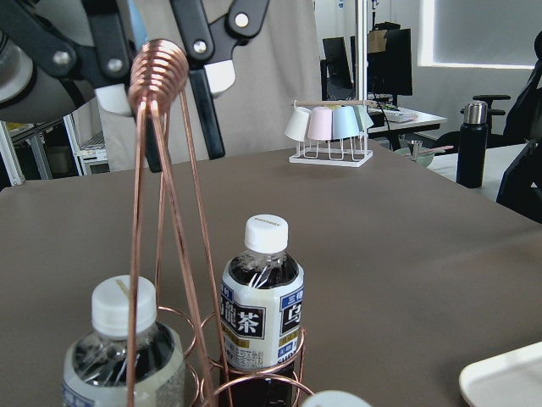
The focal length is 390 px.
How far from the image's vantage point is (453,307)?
506mm

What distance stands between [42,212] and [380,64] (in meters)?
1.798

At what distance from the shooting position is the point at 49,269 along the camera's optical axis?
705mm

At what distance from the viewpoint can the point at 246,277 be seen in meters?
0.269

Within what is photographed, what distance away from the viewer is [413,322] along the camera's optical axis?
48.6 cm

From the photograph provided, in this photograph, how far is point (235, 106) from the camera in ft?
6.263

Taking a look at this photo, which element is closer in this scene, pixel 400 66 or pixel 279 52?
pixel 279 52

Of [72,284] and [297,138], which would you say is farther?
[297,138]

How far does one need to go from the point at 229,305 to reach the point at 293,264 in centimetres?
5.4

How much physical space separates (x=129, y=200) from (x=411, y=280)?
29.00 inches

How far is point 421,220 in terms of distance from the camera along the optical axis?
75.3cm

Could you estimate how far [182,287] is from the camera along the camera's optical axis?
609 millimetres

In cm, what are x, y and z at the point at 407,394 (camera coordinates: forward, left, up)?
(38.8, -13.5, -19.1)

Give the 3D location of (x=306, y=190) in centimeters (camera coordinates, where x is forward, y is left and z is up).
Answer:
(97.2, -8.5, 3.0)

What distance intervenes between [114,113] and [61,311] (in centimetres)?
52.4

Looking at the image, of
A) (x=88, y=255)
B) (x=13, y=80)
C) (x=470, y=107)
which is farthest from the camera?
(x=470, y=107)

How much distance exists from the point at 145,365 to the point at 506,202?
0.811 m

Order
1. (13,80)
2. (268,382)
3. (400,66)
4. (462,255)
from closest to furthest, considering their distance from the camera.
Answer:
1. (268,382)
2. (13,80)
3. (462,255)
4. (400,66)

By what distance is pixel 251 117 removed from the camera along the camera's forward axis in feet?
6.362

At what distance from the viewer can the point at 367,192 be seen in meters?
0.914

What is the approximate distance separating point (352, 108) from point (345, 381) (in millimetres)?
837

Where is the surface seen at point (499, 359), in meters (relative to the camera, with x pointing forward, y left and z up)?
(0.404, -0.235, -0.163)
